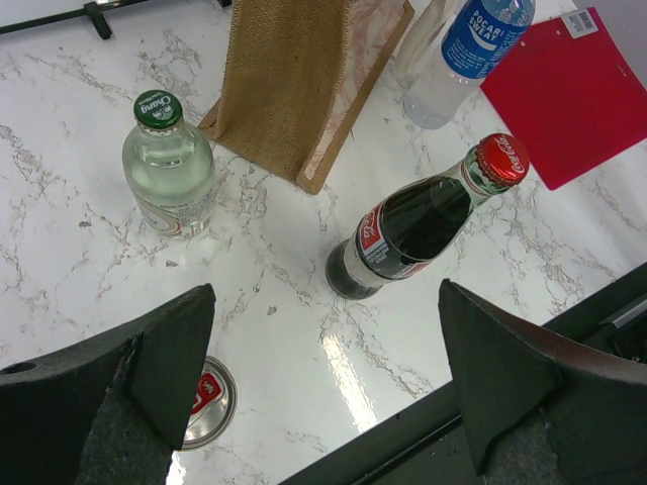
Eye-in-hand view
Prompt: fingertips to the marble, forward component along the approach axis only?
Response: About 2.8 in.

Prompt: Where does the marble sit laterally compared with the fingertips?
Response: Probably 0.1 in to the left.

